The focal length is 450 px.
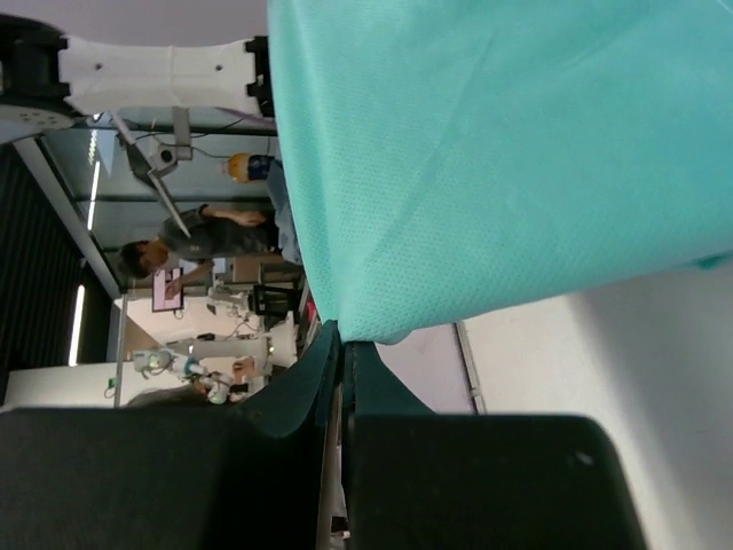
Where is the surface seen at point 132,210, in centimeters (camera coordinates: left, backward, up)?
(252.1, -478.5, 77.0)

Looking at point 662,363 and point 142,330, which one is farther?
point 142,330

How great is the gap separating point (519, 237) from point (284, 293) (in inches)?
109.17

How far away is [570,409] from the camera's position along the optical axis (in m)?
0.246

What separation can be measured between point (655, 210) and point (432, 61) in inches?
3.64

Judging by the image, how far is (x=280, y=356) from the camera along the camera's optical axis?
118.7 centimetres

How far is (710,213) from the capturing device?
13.6cm

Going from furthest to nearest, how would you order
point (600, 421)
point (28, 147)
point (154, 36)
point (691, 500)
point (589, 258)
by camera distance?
point (28, 147)
point (154, 36)
point (600, 421)
point (691, 500)
point (589, 258)

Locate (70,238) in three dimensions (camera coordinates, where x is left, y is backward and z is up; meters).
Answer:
(3.014, -4.512, 0.438)

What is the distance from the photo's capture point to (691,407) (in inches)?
7.03

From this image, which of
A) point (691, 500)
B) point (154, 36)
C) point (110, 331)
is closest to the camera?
point (691, 500)

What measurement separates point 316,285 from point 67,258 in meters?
5.235

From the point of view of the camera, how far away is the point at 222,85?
18.90 inches

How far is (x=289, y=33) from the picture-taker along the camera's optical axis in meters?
0.165

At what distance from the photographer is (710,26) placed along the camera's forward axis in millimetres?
153

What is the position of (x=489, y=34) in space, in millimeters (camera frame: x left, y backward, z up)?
(-45, -164, 91)

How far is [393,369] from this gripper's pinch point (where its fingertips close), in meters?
0.403

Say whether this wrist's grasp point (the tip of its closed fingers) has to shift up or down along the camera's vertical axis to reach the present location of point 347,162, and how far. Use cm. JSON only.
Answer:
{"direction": "up", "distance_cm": 5.7}

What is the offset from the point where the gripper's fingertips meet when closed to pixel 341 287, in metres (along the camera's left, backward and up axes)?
(0.001, 0.012, 0.015)

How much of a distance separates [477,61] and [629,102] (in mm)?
55

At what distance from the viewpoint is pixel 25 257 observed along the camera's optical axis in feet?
12.802

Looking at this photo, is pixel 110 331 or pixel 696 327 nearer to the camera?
pixel 696 327

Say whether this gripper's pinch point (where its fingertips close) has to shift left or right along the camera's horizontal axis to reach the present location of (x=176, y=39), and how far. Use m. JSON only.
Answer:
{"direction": "left", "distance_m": 0.313}

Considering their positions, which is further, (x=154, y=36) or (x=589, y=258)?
(x=154, y=36)

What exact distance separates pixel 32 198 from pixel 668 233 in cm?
507.3

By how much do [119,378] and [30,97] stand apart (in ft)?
10.282

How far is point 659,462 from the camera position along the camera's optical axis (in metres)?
0.193
